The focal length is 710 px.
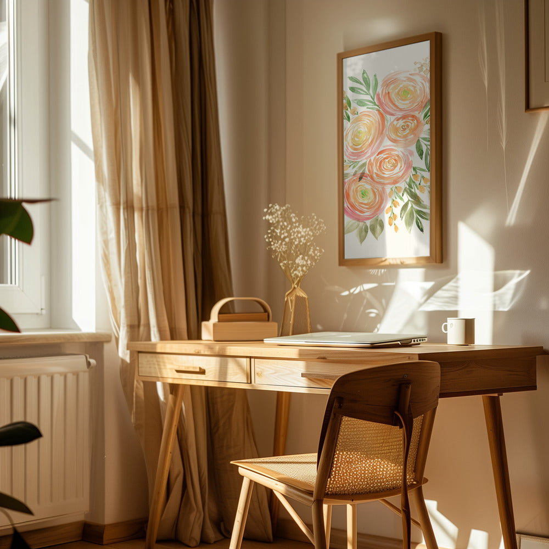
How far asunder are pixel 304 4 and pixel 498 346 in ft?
4.92

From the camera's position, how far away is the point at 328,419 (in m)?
1.46

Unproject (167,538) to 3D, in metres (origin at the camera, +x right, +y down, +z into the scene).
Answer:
(-0.38, 0.95, 2.57)

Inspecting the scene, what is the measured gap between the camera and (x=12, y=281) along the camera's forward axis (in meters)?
2.58

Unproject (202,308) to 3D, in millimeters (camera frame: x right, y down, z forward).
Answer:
(-277, 132, 2742)

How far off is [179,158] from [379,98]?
0.76 metres

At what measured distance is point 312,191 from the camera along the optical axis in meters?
2.67

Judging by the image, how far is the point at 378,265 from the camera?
246cm

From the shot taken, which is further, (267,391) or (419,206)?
(267,391)

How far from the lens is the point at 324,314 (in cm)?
262

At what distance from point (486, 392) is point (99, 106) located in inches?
61.9

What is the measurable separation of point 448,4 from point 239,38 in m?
0.91

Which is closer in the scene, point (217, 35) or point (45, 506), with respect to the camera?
point (45, 506)

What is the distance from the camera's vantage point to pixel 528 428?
213 centimetres

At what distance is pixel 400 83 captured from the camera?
242 centimetres

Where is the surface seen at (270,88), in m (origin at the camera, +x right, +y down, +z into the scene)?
(-0.02, -0.74, 2.83)

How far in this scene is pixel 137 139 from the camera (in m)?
2.52

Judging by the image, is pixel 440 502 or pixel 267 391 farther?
pixel 267 391

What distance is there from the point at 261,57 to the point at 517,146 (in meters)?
1.13

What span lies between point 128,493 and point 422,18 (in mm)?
1966

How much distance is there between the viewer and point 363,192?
2508 millimetres
